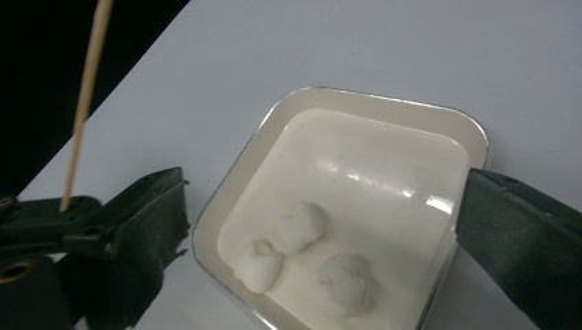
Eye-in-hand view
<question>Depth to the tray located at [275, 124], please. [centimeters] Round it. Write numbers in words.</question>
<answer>twenty-four centimetres</answer>
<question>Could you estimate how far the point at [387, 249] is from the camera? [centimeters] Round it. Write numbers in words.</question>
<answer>sixteen centimetres</answer>
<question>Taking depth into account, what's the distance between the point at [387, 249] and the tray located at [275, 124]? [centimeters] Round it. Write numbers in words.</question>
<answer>twelve centimetres</answer>
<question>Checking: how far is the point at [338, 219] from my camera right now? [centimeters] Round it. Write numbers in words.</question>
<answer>eighteen centimetres</answer>
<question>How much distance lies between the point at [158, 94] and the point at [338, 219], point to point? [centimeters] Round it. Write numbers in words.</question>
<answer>twenty-nine centimetres</answer>
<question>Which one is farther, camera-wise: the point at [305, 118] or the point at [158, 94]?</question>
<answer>the point at [158, 94]</answer>
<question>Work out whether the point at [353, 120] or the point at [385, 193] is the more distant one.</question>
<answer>the point at [353, 120]</answer>
